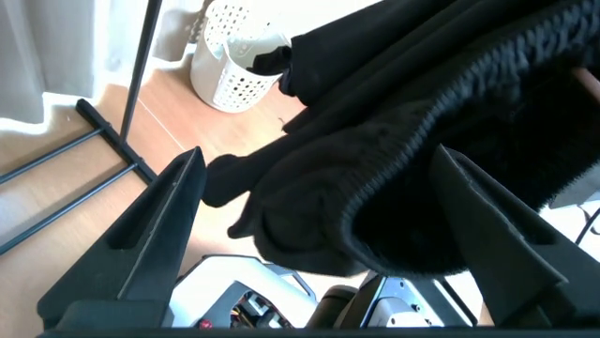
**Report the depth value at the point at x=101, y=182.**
The depth at the point at x=101, y=182 is 99 centimetres.

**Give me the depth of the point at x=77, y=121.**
Seen from the camera, the point at x=77, y=121 lies at a depth of 102 centimetres.

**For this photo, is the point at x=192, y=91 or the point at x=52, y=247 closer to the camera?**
From the camera's viewpoint, the closer of the point at x=192, y=91 and the point at x=52, y=247 is the point at x=52, y=247.

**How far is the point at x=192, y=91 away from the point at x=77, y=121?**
The actual distance between the point at x=192, y=91 and the point at x=77, y=121 is close to 45 centimetres.

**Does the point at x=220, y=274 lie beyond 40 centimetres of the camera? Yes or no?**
yes

